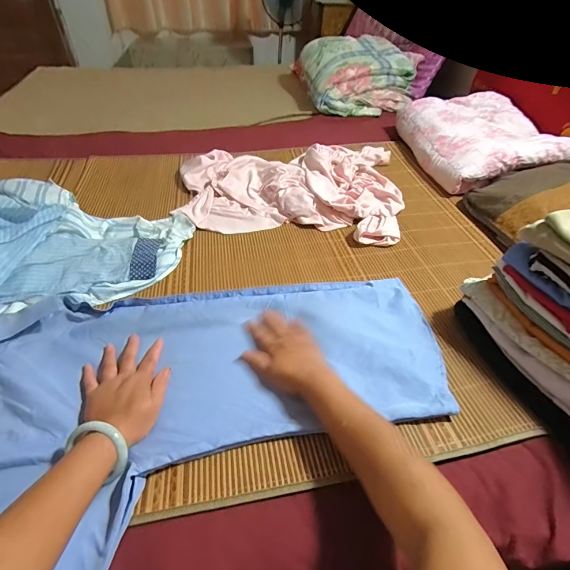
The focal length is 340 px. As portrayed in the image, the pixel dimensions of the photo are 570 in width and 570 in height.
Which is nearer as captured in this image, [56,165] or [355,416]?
[355,416]

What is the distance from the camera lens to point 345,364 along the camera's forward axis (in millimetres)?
534

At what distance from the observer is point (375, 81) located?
128.9 cm

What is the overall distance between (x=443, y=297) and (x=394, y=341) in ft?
0.555

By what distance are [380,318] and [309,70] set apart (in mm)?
1217

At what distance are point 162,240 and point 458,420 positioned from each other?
626 mm

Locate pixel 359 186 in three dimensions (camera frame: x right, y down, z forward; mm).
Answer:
(196, -260, 882)

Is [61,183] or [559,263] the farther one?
[61,183]

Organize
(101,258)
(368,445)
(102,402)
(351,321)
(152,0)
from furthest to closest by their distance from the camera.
1. (152,0)
2. (101,258)
3. (351,321)
4. (102,402)
5. (368,445)

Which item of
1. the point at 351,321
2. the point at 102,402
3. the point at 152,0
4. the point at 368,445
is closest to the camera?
the point at 368,445

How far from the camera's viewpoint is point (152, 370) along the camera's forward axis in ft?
1.648

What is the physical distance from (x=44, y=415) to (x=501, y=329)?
0.665 metres

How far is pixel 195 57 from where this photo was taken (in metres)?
2.192

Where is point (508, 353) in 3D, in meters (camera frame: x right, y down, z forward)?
(0.335, 0.103, 0.505)

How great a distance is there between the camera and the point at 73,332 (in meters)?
0.552

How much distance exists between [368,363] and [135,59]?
2.488 meters

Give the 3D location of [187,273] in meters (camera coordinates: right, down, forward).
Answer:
(-0.194, -0.022, 0.672)

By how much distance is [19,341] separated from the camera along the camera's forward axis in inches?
20.08

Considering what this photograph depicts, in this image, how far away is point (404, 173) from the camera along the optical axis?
1.028m

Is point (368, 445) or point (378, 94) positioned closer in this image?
point (368, 445)

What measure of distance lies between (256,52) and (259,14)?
21.2 centimetres

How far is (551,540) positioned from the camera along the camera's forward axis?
379mm

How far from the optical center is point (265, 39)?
229.8 centimetres
